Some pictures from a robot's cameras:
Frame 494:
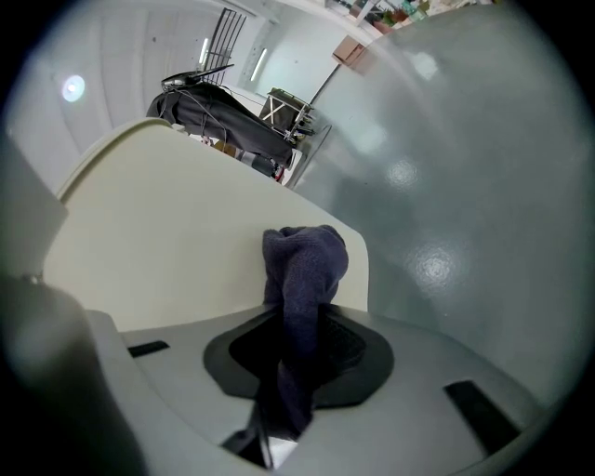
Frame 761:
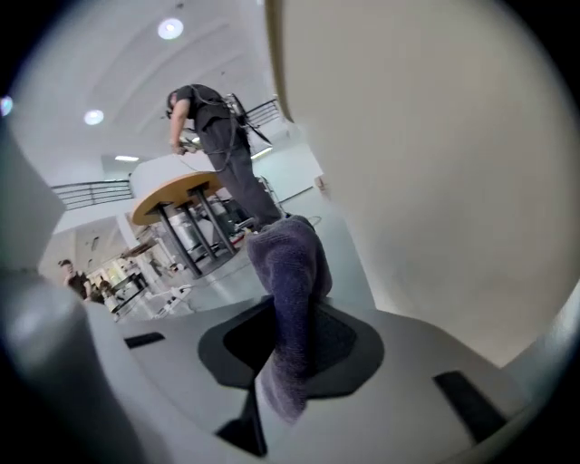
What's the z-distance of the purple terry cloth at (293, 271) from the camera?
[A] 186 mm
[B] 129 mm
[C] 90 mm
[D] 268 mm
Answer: C
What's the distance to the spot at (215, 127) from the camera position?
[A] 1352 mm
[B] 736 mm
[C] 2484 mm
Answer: B
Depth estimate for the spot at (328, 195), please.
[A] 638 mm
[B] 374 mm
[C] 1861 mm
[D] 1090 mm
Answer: C
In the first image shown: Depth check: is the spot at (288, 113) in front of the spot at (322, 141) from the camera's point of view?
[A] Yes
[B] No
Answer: B
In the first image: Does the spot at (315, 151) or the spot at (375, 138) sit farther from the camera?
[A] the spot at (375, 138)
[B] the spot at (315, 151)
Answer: B
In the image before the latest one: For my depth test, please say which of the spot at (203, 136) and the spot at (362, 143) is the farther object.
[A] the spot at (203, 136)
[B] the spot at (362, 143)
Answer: A
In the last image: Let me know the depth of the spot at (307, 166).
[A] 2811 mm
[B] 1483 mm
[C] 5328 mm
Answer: C
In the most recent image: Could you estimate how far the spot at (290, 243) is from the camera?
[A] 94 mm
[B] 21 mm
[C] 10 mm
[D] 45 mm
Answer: A
